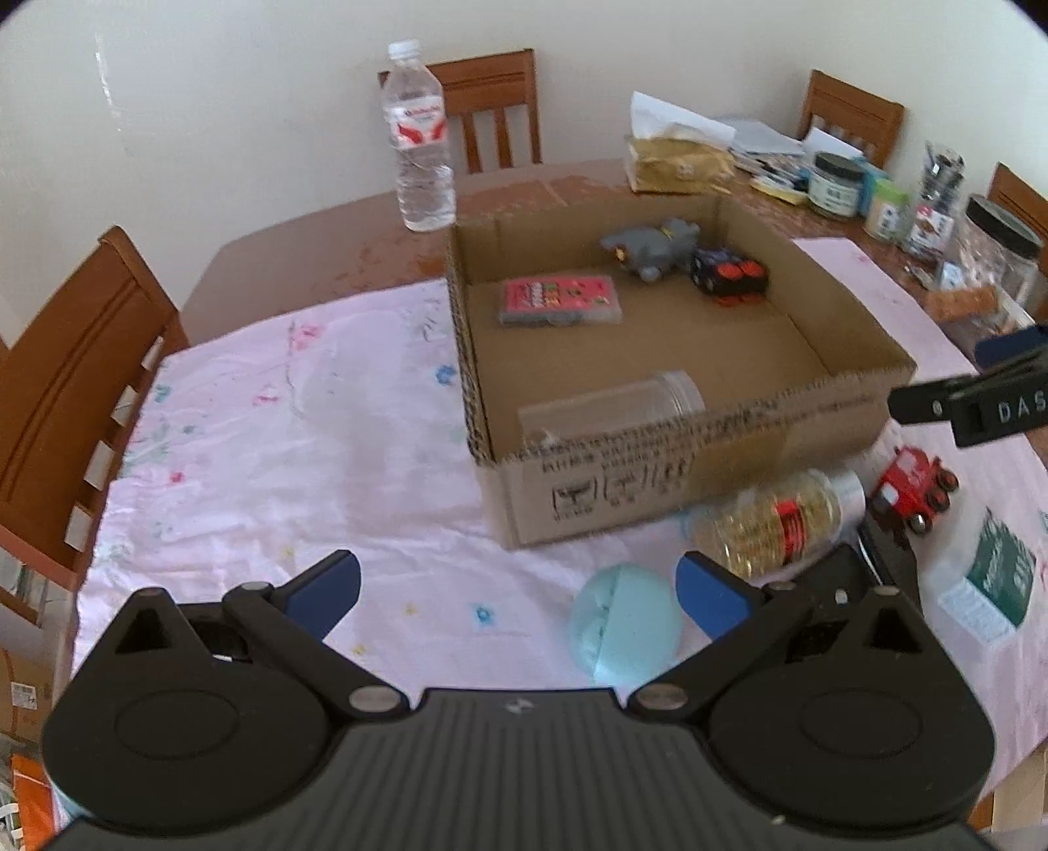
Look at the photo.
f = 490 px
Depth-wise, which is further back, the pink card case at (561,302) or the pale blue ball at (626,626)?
the pink card case
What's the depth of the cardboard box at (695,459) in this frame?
about 21.4 cm
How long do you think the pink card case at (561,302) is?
about 8.5 cm
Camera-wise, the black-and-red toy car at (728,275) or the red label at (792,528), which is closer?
the red label
